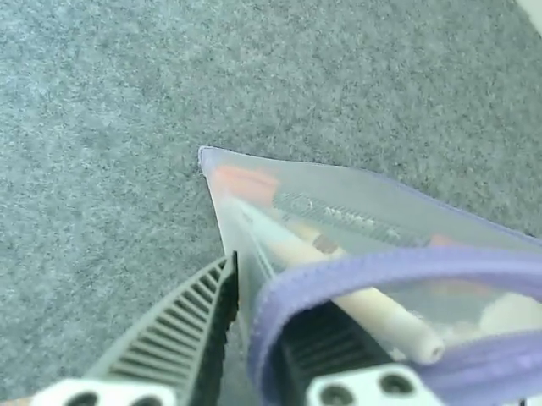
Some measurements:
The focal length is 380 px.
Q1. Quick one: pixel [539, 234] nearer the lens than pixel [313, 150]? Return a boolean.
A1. False

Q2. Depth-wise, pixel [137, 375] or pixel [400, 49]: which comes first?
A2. Pixel [137, 375].

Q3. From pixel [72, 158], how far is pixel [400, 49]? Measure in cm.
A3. 28.0cm.

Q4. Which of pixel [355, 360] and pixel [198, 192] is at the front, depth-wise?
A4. Pixel [355, 360].

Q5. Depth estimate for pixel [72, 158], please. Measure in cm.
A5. 25.6cm.

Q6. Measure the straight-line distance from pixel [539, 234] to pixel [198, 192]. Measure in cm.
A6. 32.7cm.

